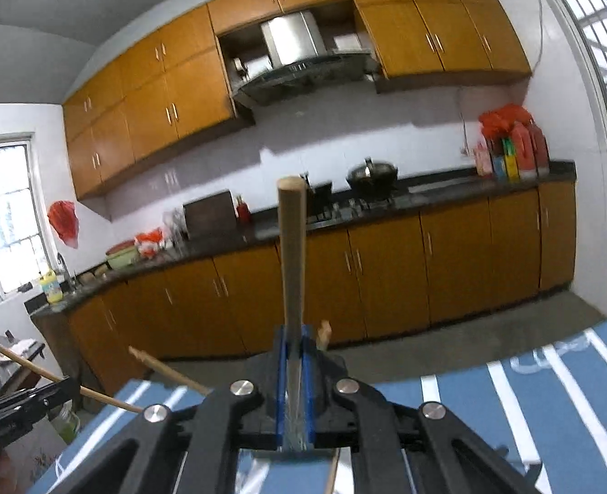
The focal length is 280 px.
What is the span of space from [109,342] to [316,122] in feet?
6.500

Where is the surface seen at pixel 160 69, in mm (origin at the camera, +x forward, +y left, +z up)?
(1443, 955, 1230)

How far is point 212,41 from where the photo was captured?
1.360m

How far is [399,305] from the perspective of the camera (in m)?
1.444

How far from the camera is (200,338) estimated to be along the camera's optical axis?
1684mm

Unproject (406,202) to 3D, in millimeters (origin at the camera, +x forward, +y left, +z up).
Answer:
(1382, -539, 235)

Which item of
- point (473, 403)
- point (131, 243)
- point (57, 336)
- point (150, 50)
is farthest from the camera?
point (131, 243)

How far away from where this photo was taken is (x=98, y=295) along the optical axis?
1394 millimetres

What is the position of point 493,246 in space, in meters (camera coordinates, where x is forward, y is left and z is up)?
(1.273, -1.039, 0.021)

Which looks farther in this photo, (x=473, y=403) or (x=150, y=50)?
(x=150, y=50)

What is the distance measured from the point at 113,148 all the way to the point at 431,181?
2307mm

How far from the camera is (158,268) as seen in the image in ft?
5.201

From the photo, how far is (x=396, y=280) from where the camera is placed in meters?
1.406

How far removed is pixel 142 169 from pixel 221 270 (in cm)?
118.0

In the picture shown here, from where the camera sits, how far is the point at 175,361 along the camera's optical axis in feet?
5.978

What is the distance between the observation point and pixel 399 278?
4.597 feet

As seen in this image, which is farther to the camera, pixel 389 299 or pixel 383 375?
pixel 389 299

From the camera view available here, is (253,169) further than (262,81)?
Yes

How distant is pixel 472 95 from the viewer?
154.0 centimetres

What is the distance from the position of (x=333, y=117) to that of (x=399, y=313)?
1315mm

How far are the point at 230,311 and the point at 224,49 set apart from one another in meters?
1.702

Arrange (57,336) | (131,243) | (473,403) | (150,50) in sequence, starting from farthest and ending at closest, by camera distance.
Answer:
(131,243)
(150,50)
(57,336)
(473,403)

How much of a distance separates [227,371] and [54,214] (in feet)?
5.849
